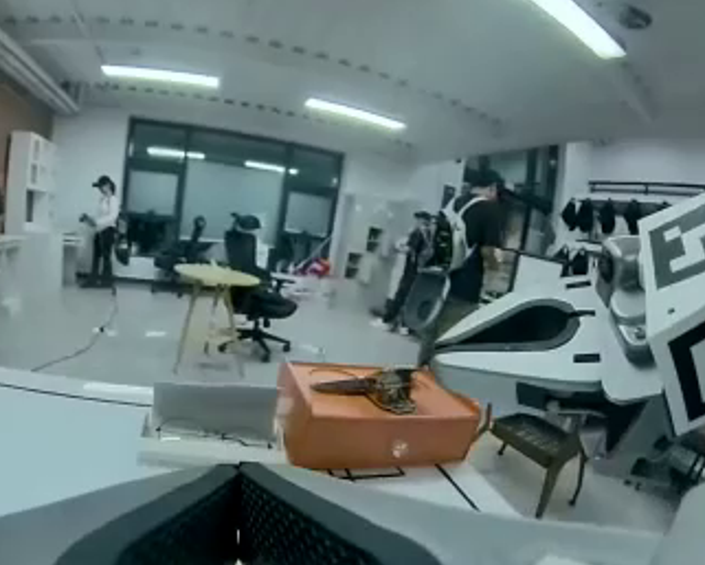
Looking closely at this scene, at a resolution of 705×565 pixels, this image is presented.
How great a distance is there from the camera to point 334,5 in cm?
226.9

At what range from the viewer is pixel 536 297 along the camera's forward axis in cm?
21.4

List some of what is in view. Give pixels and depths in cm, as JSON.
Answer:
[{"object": "case", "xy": [211, 418], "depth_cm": 35.0}]

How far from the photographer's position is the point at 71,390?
1.070 feet

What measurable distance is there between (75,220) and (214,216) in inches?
80.68

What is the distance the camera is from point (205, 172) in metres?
4.298

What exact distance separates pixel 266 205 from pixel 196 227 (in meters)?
1.137

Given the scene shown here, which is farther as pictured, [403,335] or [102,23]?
[403,335]

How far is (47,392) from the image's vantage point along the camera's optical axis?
0.989ft

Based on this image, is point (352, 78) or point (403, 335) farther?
point (403, 335)

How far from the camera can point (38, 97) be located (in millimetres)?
2646

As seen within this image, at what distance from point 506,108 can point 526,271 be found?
7.529 feet

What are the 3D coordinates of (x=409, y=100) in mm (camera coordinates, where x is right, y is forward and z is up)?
(735, 3677, 2047)

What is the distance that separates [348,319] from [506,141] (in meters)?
3.214

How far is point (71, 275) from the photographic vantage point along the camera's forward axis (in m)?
3.282

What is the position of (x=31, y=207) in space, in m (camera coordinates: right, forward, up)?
(-3.819, 2.762, 1.014)

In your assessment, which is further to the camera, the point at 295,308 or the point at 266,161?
the point at 266,161

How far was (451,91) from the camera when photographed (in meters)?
3.609
